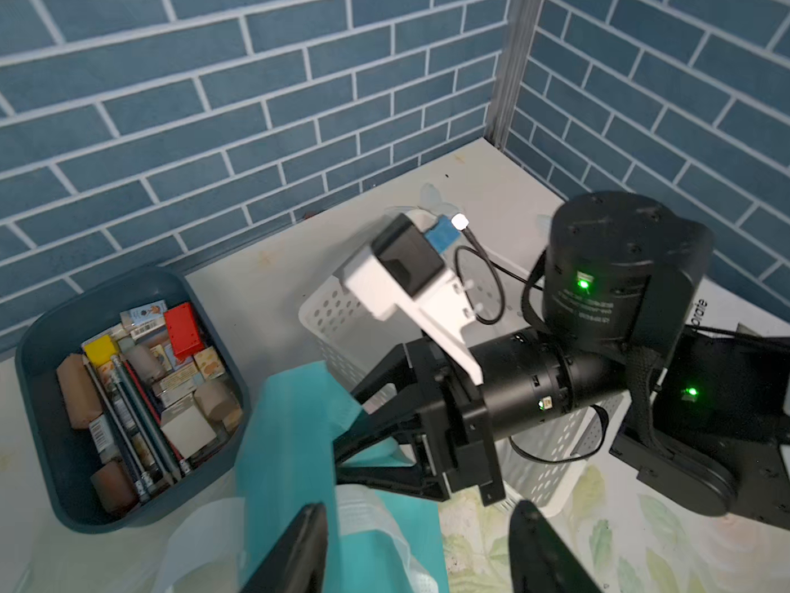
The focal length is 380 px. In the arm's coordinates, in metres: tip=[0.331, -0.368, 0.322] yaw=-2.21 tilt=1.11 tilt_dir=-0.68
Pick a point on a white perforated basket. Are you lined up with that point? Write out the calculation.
White perforated basket: pixel (334, 305)
Where the gripper would land if lowered vertically: (387, 571)
Gap right in the picture: about -0.075 m
Gap up in the picture: about 0.236 m
Picture right, in the arm's axes = (cos(yaw), sin(yaw)) = (cos(-2.21), sin(-2.21)) = (-0.597, -0.803)
Picture up, in the arm's axes = (-sin(yaw), cos(yaw)) = (0.803, -0.597)
Move = gap right * picture right + gap up * picture up = -0.075 * (-0.597, -0.803) + 0.236 * (0.803, -0.597) = (0.234, -0.081) m
New position = tip + move = (0.331, -0.368) + (0.234, -0.081) = (0.565, -0.449) m
Distance to move = sqrt(0.234^2 + (-0.081)^2) = 0.248 m
Lined up (within 0.02 m)? 0.248 >= 0.02, so no
